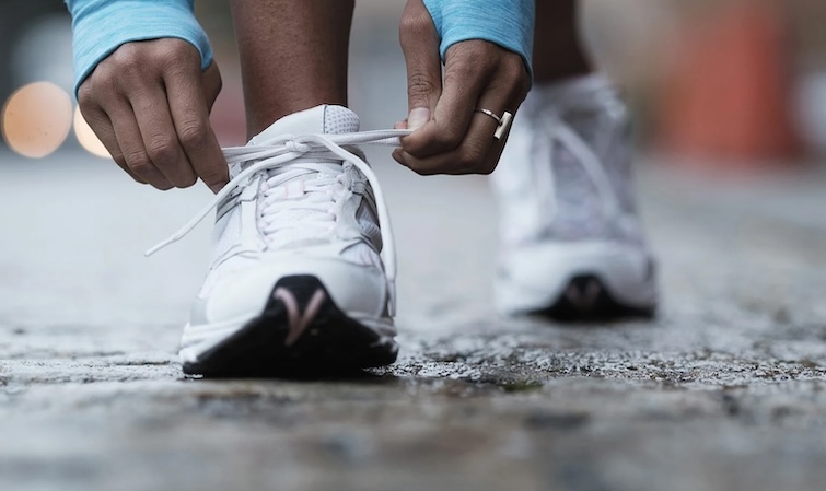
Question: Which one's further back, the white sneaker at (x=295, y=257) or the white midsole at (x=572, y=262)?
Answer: The white midsole.

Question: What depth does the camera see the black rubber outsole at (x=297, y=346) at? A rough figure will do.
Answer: 75 cm.

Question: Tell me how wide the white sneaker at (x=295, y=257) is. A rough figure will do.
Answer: 10 cm.

